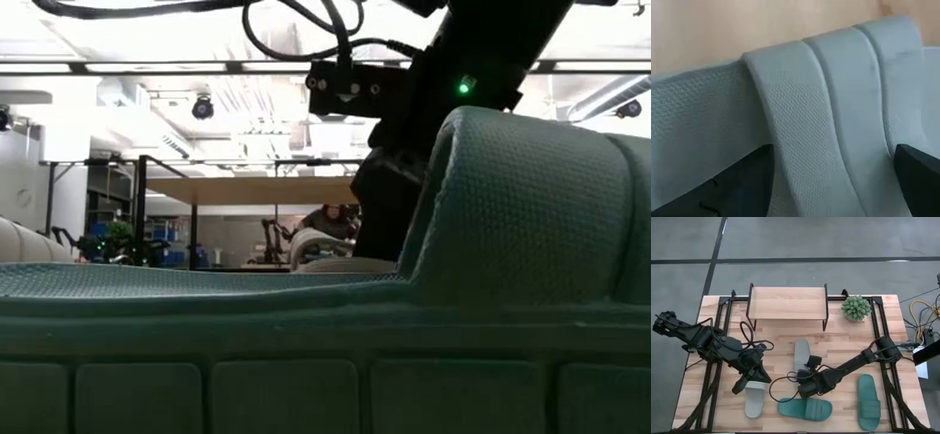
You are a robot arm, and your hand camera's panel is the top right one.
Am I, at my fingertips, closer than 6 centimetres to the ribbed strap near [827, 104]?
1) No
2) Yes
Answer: 2) Yes
